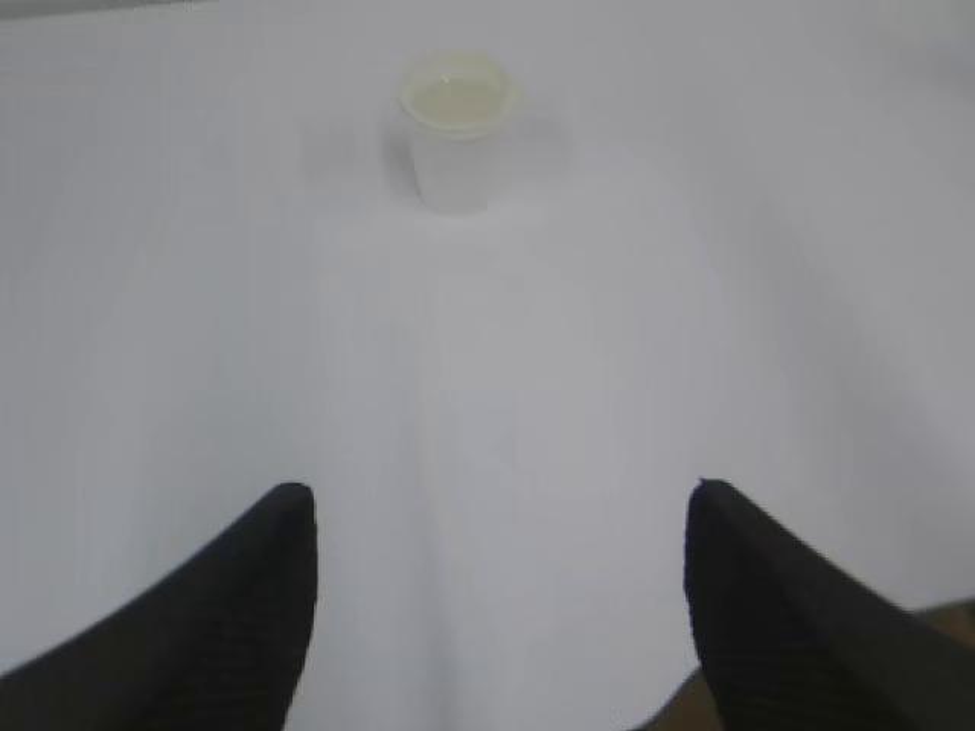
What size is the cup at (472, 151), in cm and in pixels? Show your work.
Real size ≈ 10.0 cm
Edge pixels: (450, 52), (485, 205)
Apparent size = √((485 − 450)² + (205 − 52)²) = 157 px
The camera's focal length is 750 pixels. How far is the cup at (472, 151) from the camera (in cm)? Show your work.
Depth = focal length × real size ÷ apparent size = 750 × 10.0 ÷ 157 = 47.8 cm
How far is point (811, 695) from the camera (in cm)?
7.7
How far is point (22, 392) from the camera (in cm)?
42.3
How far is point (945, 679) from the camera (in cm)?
6.8
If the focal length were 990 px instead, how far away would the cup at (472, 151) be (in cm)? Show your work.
Depth = focal length × real size ÷ apparent size = 990 × 10.0 ÷ 157 = 63.1 cm
